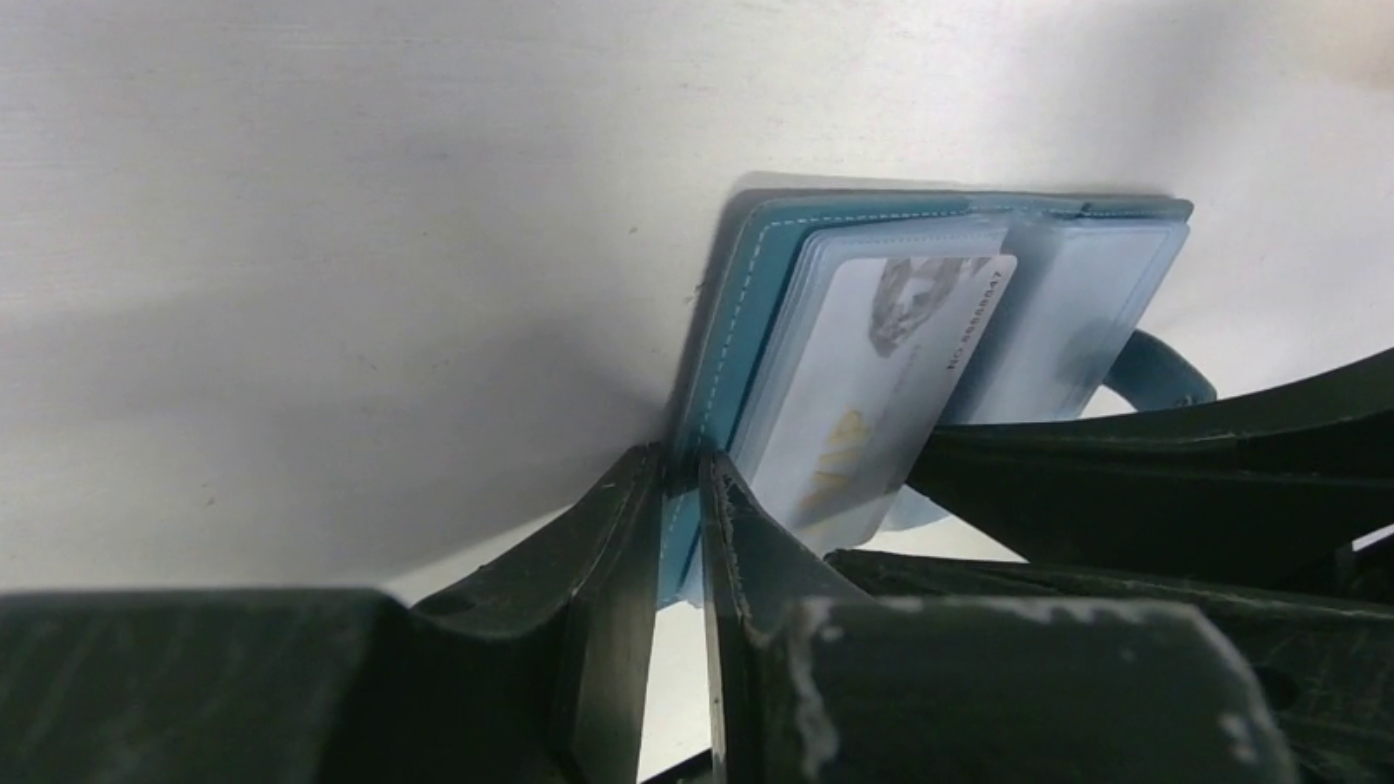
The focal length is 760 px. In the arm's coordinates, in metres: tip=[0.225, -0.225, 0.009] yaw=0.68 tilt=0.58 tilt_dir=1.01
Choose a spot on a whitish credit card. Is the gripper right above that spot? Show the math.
Whitish credit card: pixel (908, 306)
Going straight down, the gripper lands at: (679, 456)
Offset right in the picture ~ 0.049 m
Offset up in the picture ~ 0.022 m
Picture right, in the arm's axes = (cos(yaw), sin(yaw)) = (cos(0.68), sin(0.68)) = (0.778, 0.629)
Picture up, in the arm's axes = (-sin(yaw), cos(yaw)) = (-0.629, 0.778)
Move = offset right * picture right + offset up * picture up = 0.049 * (0.778, 0.629) + 0.022 * (-0.629, 0.778) = (0.024, 0.048) m
Target = tip + move = (0.225, -0.225) + (0.024, 0.048) = (0.249, -0.177) m
Length of the move = sqrt(0.024**2 + 0.048**2) = 0.054 m
Lined up (within 0.02 m)? 0.054 >= 0.02, so no
